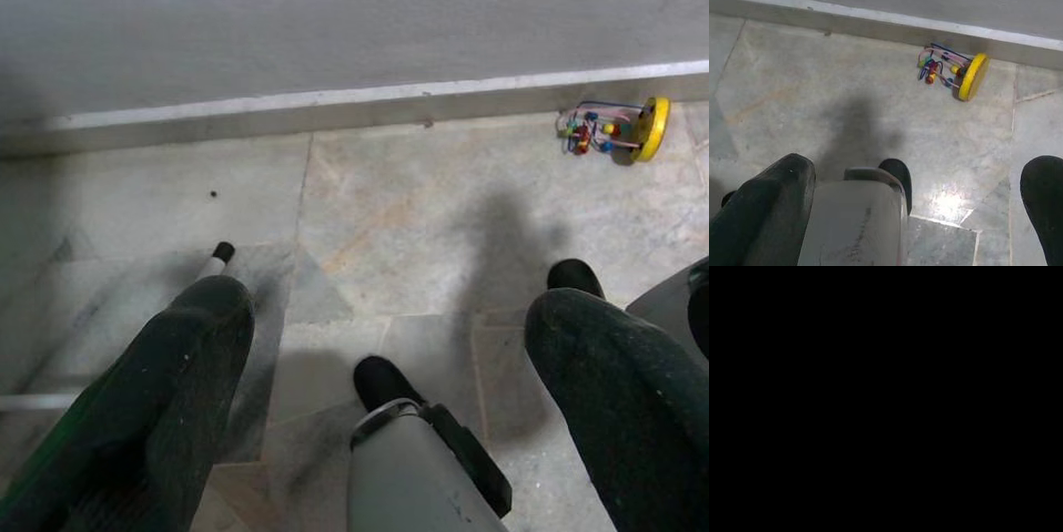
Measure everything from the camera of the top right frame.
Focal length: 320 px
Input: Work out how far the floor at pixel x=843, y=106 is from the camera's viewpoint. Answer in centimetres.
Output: 64.4 cm.
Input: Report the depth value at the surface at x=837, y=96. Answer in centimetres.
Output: 64.7 cm.
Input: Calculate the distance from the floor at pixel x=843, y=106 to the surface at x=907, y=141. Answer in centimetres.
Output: 14.4 cm.
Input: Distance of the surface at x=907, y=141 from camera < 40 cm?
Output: No.
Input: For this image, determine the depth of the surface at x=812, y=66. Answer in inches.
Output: 25.9 in.
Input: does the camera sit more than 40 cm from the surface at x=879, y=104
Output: Yes.
